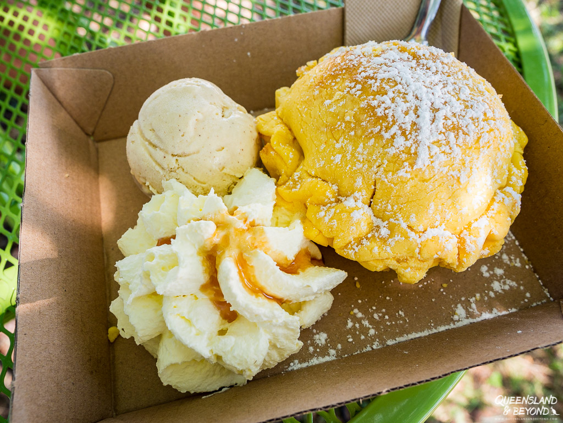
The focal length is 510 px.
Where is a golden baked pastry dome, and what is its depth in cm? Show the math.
Position in the image: (396, 158)
Edges: (277, 104), (518, 210)
Apparent size = √((518 − 277)² + (210 − 104)²) = 263 px
Real size ≈ 10.6 cm
Distance = focal length × real size / apparent size = 510 × 10.6 / 263 = 20.6 cm
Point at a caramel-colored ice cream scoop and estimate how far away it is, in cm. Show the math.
Position in the image: (192, 139)
Edges: (127, 141), (257, 136)
Apparent size = √((257 − 127)² + (141 − 136)²) = 130 px
Real size ≈ 5.8 cm
Distance = focal length × real size / apparent size = 510 × 5.8 / 130 = 22.8 cm
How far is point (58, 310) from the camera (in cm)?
21.4
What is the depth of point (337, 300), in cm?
23.6
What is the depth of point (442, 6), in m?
0.277
